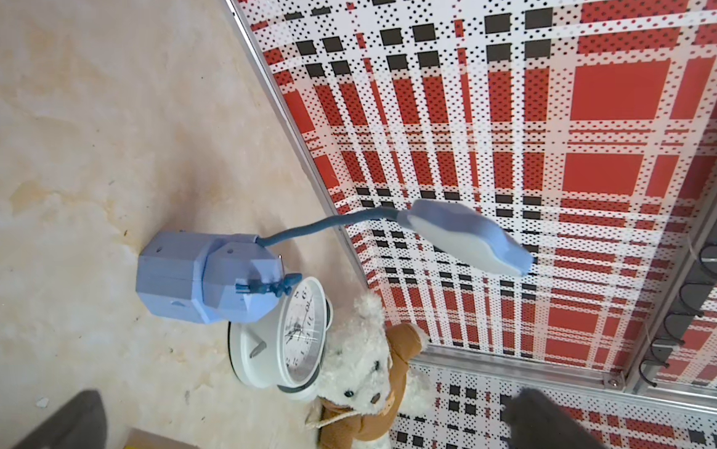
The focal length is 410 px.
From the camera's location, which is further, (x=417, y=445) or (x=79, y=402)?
(x=417, y=445)

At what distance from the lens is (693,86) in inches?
15.77

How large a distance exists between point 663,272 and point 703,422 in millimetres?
417

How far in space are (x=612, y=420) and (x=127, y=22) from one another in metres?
1.019

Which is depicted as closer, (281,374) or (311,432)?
(281,374)

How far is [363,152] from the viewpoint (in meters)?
0.580

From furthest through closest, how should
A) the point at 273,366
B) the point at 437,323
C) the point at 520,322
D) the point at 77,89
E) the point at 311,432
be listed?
the point at 437,323, the point at 520,322, the point at 311,432, the point at 273,366, the point at 77,89

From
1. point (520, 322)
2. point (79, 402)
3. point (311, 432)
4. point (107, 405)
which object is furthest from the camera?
point (520, 322)

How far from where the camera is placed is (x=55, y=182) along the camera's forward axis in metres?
0.218

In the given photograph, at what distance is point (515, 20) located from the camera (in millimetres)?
382

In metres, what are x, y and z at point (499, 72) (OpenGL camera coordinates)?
(0.140, 0.146, -0.431)

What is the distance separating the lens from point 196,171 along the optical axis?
0.333m

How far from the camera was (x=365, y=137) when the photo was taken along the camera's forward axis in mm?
554

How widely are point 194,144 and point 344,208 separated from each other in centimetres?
37.8

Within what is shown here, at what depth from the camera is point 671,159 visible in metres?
0.473

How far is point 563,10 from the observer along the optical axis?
366 millimetres

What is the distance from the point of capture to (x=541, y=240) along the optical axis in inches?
25.30

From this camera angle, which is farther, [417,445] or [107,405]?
[417,445]

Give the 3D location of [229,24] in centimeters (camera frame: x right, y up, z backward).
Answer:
(-12.3, 17.7, -36.6)

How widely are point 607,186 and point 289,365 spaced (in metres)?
0.410

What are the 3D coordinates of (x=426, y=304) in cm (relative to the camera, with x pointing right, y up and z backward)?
(13.0, -14.6, -89.1)

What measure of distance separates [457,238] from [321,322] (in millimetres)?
327

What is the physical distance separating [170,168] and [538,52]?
0.347 metres
